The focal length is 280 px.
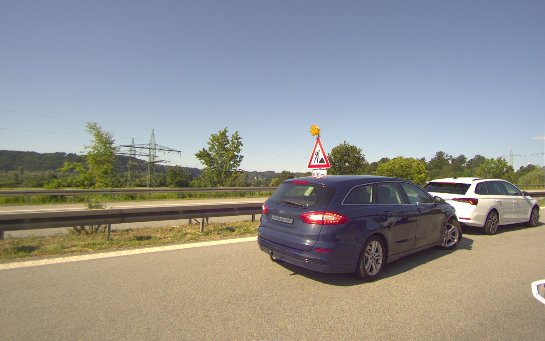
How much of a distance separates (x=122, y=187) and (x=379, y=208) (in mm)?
17179

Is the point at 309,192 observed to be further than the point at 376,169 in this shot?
No

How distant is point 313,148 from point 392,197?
4.85 m

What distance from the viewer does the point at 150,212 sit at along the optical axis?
6.04 metres

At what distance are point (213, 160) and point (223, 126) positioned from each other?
3552 mm

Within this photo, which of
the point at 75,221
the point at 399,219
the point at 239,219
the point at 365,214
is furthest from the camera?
the point at 239,219

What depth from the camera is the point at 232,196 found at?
66.3 ft

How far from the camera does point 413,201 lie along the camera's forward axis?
16.5ft

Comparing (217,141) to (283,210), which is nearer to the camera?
(283,210)

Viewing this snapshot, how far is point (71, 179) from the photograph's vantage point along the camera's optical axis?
2012cm

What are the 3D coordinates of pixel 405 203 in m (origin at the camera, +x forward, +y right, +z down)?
(4.78, 2.23, 0.50)

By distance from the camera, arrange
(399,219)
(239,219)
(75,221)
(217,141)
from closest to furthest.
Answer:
1. (399,219)
2. (75,221)
3. (239,219)
4. (217,141)

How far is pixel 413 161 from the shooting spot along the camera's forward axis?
142 feet

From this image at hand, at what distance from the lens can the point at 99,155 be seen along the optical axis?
2037 cm

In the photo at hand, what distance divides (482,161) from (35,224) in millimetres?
75647

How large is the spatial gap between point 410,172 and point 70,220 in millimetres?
45285

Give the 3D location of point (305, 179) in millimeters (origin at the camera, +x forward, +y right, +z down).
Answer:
(4118, 447, 92)

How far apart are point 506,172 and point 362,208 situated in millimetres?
73798

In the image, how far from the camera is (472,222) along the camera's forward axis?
283 inches

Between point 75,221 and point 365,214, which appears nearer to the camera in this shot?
point 365,214

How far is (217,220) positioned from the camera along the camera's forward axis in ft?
34.1

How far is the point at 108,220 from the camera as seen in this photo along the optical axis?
5.57 m

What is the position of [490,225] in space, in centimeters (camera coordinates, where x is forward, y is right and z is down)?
(741, 572, 135)
